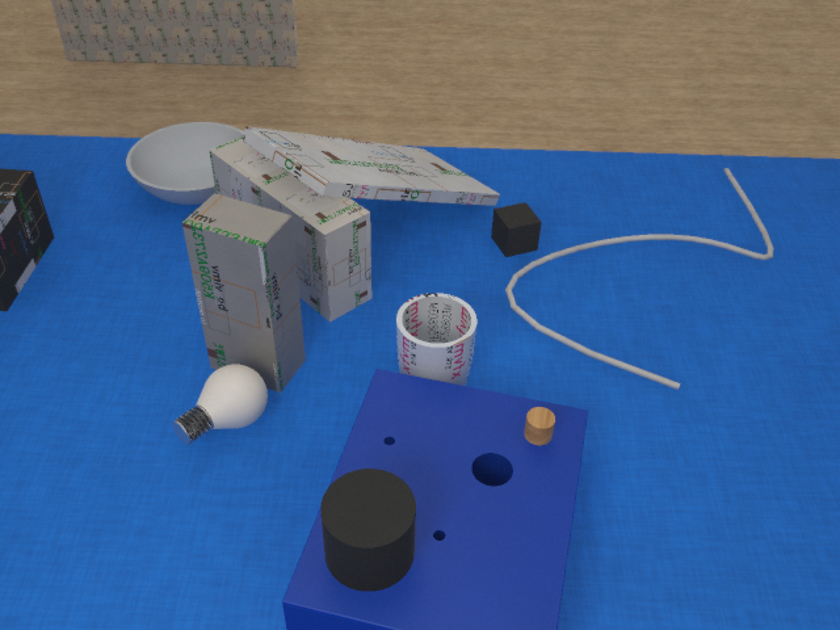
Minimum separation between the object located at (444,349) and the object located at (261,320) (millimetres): 61
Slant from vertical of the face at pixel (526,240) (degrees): 0
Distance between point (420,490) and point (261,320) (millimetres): 138
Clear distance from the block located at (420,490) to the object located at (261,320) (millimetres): 58
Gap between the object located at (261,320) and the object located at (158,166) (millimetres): 135
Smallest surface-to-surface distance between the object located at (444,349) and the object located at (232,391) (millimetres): 81
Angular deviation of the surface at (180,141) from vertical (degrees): 31
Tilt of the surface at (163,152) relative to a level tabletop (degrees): 53
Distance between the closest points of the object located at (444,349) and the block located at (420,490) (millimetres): 5
